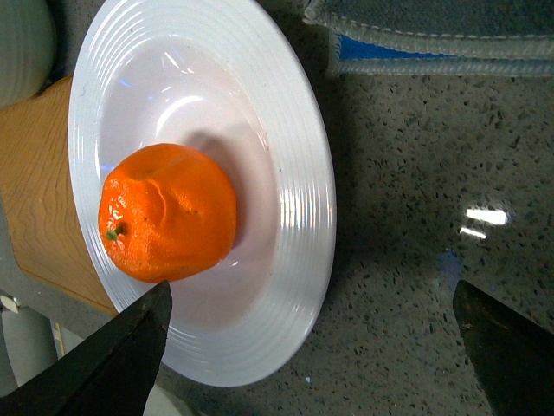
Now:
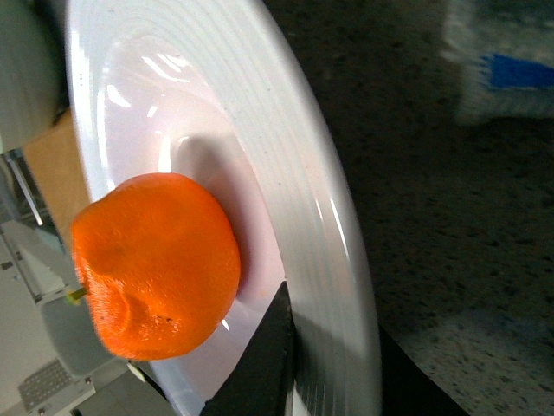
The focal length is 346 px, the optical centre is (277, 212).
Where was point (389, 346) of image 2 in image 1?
on the gripper
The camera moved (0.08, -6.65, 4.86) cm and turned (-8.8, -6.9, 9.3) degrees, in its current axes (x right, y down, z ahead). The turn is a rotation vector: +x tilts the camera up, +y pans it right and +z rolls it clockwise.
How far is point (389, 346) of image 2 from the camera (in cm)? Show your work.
In image 1: it moves with the camera, so can't triangulate
Depth ~ 7.6 cm
